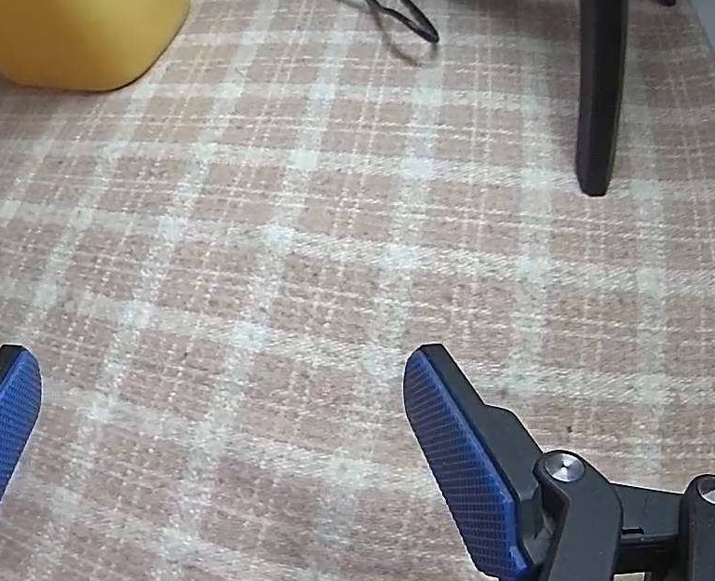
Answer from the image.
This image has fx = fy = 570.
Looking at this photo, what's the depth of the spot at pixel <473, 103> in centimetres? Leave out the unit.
23.3

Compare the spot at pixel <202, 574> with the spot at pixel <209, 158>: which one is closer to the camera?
spot at pixel <202, 574>

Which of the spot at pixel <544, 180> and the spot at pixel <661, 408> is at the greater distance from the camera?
spot at pixel <544, 180>

